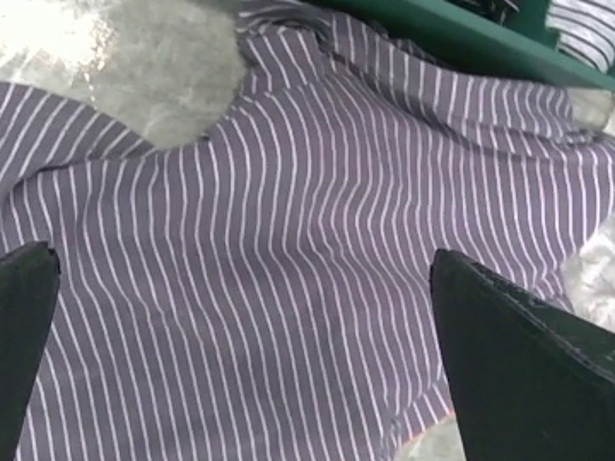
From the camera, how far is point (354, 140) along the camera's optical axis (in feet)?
0.950

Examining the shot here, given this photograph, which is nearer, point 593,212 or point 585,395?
point 585,395

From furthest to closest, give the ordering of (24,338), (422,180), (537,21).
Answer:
(422,180) > (537,21) > (24,338)

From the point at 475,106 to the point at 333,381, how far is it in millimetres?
134

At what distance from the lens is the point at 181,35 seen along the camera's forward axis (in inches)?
10.70

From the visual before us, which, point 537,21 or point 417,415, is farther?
point 417,415

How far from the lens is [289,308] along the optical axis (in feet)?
0.999

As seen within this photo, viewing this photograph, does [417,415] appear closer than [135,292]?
No

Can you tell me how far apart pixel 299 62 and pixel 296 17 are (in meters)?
0.018

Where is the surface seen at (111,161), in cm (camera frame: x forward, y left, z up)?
(25.5, 7.6, 2.7)

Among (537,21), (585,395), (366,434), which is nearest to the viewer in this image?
(585,395)

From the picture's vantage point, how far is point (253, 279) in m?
0.298

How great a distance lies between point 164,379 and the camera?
0.974ft

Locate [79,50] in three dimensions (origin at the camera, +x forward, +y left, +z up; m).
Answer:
(0.258, 0.091, 0.072)

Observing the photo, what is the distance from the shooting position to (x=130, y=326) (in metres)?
0.286

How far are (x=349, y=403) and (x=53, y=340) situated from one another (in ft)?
0.425

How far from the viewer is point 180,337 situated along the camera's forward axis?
0.296m

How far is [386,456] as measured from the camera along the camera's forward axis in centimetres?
32.0

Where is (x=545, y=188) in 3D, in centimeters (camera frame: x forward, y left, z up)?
(33.2, -11.6, 2.1)

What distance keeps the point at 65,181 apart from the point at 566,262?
26.1 cm

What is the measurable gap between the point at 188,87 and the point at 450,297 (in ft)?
0.578

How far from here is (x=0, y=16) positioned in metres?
0.245

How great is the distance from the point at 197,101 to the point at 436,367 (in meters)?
0.166
